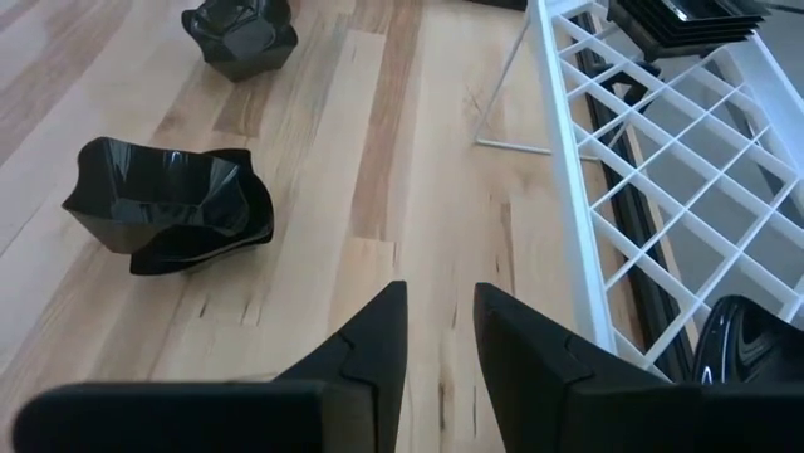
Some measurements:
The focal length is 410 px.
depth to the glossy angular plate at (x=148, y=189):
24.5 centimeters
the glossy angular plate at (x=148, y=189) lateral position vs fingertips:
16.5 centimeters left
